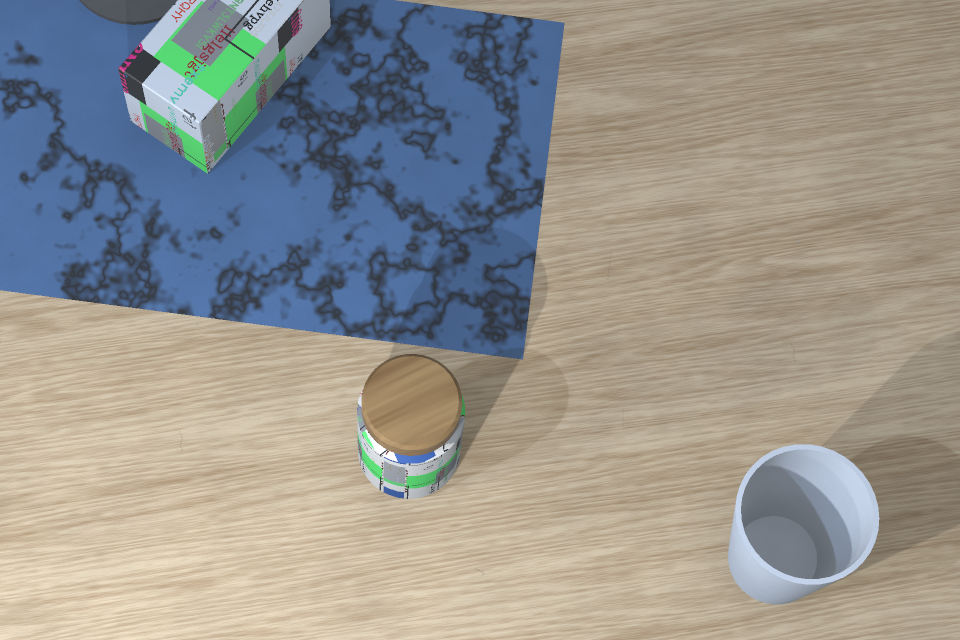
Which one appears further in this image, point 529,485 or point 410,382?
point 529,485

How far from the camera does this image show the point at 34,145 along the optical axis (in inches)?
52.50

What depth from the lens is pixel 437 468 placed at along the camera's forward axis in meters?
1.218

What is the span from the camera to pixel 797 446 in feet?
3.887

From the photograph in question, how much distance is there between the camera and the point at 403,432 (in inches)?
46.41

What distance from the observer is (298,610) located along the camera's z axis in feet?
4.080

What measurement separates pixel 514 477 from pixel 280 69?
0.290 m

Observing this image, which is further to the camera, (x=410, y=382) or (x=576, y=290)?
(x=576, y=290)

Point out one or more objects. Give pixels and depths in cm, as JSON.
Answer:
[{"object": "jar", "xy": [410, 426], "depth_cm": 118.0}]

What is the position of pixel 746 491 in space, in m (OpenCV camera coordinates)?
(0.146, 0.094, 1.192)

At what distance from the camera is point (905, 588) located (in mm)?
1265

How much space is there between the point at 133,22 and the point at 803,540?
0.522m

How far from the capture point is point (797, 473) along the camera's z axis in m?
1.214

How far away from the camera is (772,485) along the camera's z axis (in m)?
1.226

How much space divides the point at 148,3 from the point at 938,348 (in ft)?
1.752

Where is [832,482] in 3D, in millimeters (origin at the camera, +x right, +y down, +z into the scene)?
(196, 90, 1207)

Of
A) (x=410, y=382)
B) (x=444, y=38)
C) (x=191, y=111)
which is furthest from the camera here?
(x=444, y=38)

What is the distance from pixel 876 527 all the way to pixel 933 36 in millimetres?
373
